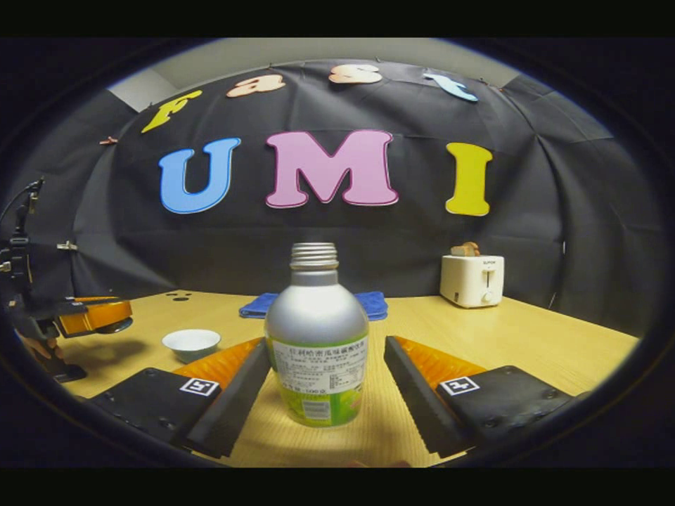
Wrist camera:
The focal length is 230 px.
[request] Is the toaster located at (472, 280) nearer the camera than the teacup located at (191, 343), or is it the reverse?
[reply] The teacup.
[request] Out of the spot at (220, 163) and the spot at (479, 291), which one is the farther away?
[reply] The spot at (220, 163).
[request] What depth does the camera see the spot at (392, 269) at? In cm, please.
[reply] 65.1 centimetres.
[request] Find the real distance, not the image one, between the toaster located at (472, 280) and the teacup located at (191, 343). In cm, please.
[reply] 57.7 centimetres.
